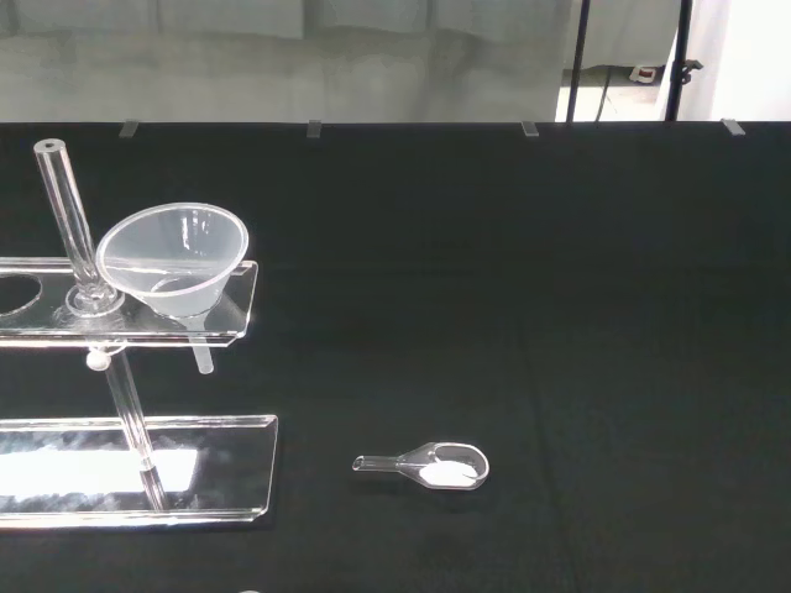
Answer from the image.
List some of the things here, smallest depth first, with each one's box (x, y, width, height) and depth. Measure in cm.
clear plastic funnel: [96, 203, 152, 169], 50.1 cm
clear plastic scoop: [352, 442, 137, 48], 59.3 cm
clear acrylic funnel stand: [0, 140, 278, 389], 59.5 cm

